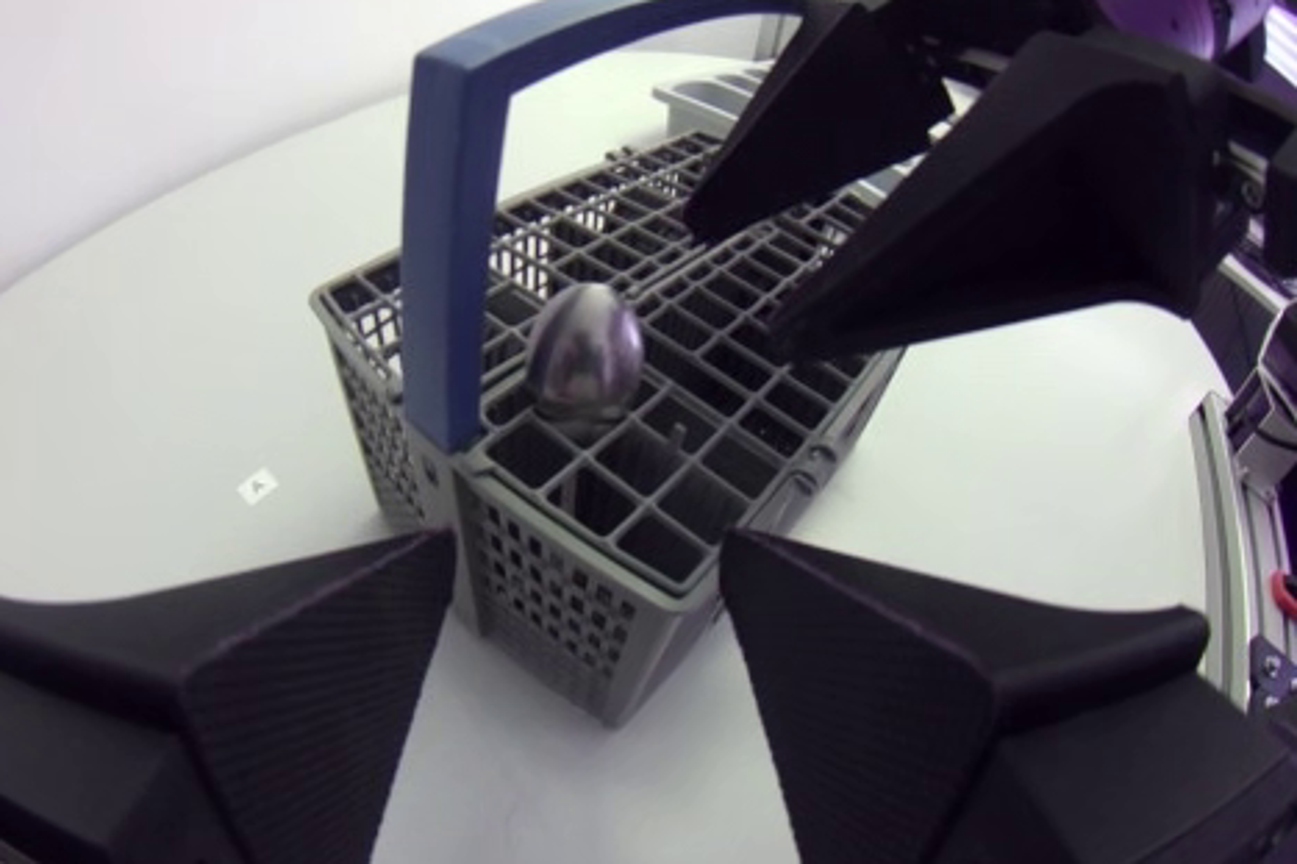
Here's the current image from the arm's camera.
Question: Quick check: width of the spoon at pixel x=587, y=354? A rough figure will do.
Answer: 1 inch

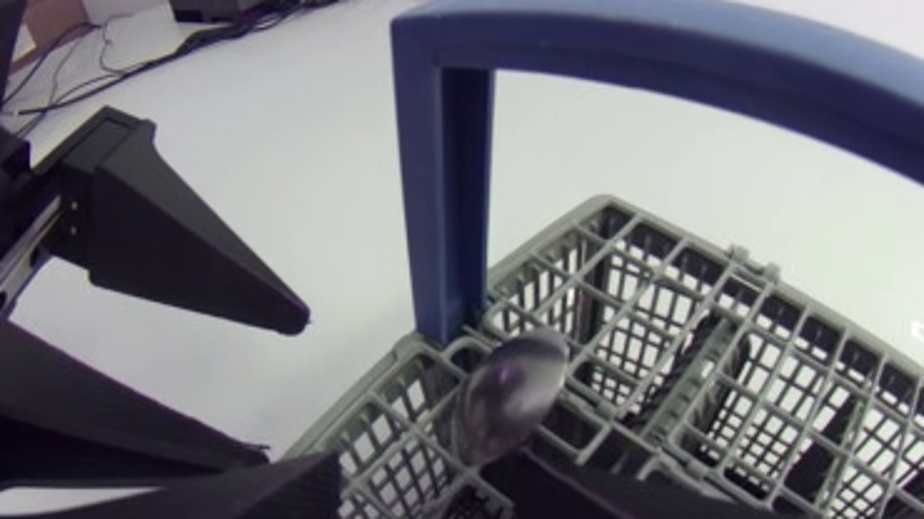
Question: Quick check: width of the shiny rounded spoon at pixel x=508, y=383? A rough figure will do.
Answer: 1 inch

